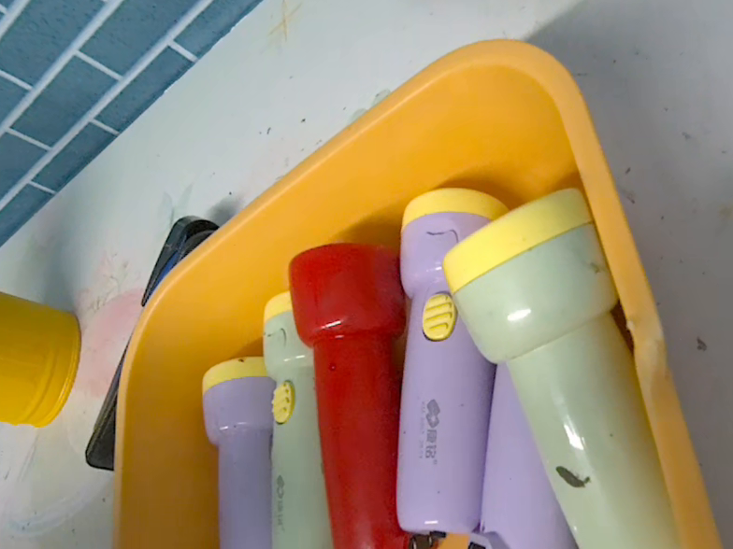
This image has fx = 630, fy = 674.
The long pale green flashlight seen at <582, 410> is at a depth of 0.166 m.
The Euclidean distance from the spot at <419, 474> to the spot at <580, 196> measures 0.106 m.
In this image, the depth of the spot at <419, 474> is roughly 0.219 m.
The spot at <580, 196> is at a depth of 0.175 m.
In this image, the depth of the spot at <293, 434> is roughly 0.279 m.
